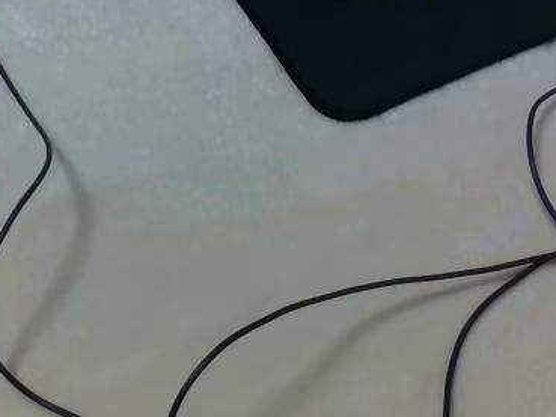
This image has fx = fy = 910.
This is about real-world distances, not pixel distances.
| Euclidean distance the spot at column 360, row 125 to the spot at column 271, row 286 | 3.6 in |
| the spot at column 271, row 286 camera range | 14.8 in |
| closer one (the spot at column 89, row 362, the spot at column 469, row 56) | the spot at column 89, row 362 |
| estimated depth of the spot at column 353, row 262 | 15.1 in |
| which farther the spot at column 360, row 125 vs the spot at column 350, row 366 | the spot at column 360, row 125 |
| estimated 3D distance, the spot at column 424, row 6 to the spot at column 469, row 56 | 1.4 in |
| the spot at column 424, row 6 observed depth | 18.1 in |
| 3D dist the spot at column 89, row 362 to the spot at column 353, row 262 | 4.5 in |
